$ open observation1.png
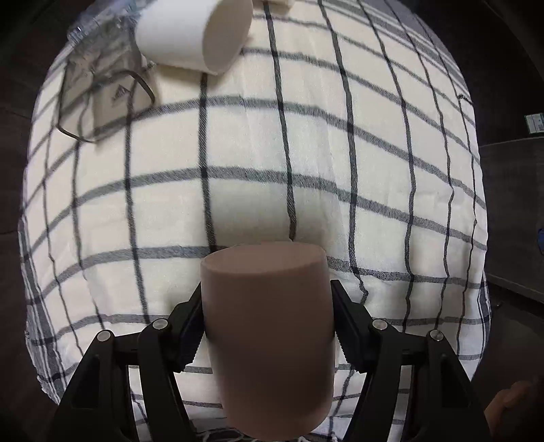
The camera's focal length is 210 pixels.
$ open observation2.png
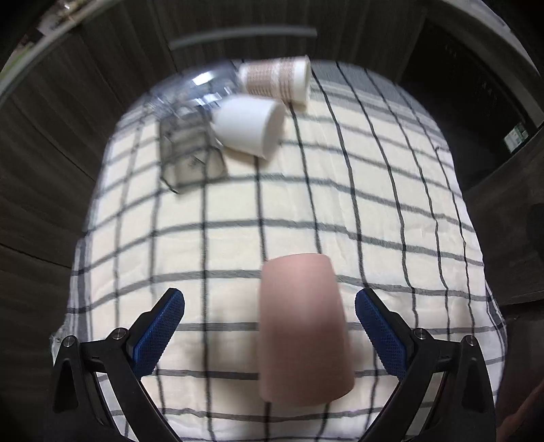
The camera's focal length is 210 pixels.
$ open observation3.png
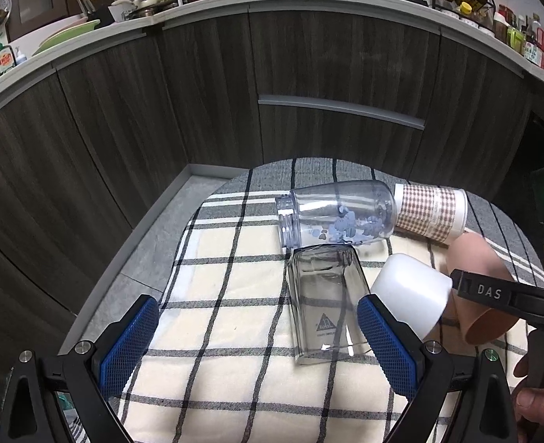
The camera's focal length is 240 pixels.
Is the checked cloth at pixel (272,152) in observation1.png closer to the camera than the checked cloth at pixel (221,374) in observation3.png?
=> yep
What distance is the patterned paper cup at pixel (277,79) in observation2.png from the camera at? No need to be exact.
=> 0.22 meters
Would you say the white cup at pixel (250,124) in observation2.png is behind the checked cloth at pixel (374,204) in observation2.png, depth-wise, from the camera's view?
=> nope
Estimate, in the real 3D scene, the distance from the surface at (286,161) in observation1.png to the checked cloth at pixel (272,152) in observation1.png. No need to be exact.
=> 0.01 meters
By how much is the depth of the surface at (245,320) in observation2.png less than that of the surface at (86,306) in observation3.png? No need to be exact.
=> 0.44 meters
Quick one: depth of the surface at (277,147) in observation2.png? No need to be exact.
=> 0.24 meters
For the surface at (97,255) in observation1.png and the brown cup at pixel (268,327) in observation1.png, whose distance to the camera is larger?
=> the surface at (97,255) in observation1.png
